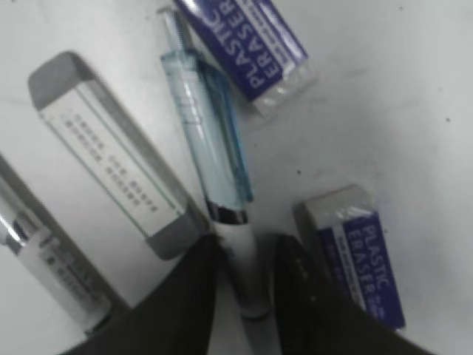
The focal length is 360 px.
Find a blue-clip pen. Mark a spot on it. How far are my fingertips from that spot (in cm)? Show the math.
Where the fingertips would meet: pixel (245, 270), depth ≈ 12.0 cm
Blue-clip pen: pixel (182, 63), depth ≈ 10.0 cm
Forward = object depth - fingertip depth = 10.0 - 12.0 = -2.0 cm
Right of the fingertips ≈ -1.7 cm
Down from the fingertips ≈ -6.3 cm
Total distance = sqrt(forward^2 + right^2 + down^2) = sqrt((-2.0)^2 + (-1.7)^2 + (-6.3)^2) = 6.8 cm
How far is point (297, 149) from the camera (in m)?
0.113
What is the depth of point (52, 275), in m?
0.106
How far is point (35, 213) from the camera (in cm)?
11.1
